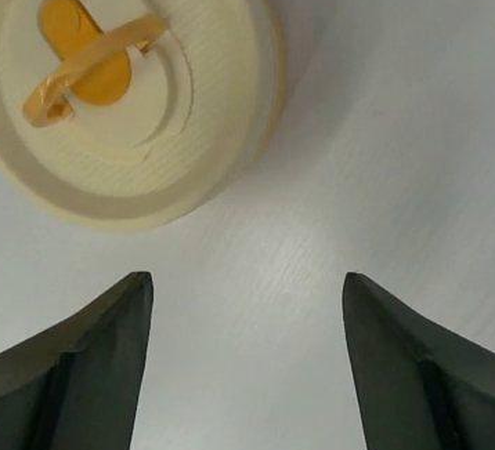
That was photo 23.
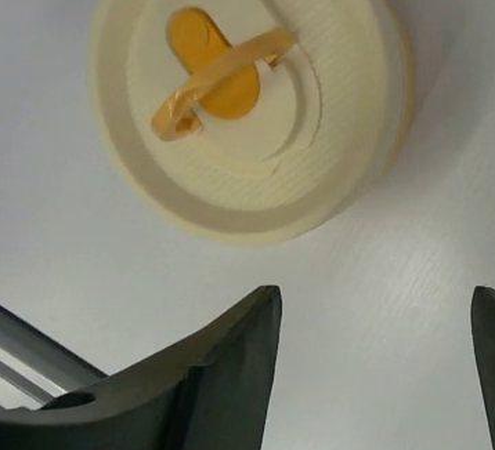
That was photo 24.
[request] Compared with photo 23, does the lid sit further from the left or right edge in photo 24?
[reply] left
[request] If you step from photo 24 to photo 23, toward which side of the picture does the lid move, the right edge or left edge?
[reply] left edge
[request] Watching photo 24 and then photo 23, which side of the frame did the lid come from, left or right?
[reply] right
